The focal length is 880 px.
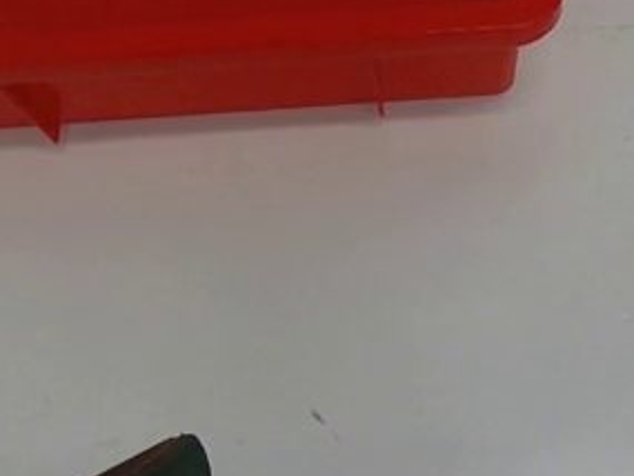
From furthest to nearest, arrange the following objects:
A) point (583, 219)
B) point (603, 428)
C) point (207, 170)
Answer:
point (207, 170), point (583, 219), point (603, 428)

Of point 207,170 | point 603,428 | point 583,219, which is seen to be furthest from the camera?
point 207,170

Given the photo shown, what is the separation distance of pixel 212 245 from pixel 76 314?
0.213ft

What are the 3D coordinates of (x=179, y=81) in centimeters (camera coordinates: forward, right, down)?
(37.8, -5.6, -6.2)

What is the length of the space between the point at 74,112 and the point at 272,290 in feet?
0.389

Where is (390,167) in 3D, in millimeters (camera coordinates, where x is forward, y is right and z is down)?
(395, 31, -31)

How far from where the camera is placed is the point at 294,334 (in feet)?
1.228

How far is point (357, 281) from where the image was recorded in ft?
1.242

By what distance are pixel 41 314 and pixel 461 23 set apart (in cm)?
21.8

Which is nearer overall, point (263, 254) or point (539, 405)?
point (539, 405)

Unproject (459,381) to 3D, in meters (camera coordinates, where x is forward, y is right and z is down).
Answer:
(0.354, 0.056, 0.059)

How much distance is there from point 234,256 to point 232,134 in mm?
59

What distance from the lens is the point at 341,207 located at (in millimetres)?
392

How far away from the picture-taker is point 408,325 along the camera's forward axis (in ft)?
1.205

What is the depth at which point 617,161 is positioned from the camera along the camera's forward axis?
37.8 centimetres

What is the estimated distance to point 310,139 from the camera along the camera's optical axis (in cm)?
40.7

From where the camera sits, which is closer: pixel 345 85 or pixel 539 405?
pixel 539 405

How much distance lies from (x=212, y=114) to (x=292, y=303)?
96 mm

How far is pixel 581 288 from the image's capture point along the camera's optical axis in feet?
1.180

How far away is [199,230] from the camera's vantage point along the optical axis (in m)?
0.400

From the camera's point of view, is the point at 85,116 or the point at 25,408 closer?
the point at 25,408

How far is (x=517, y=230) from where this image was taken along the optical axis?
1.228 feet

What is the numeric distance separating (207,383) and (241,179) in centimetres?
9.4
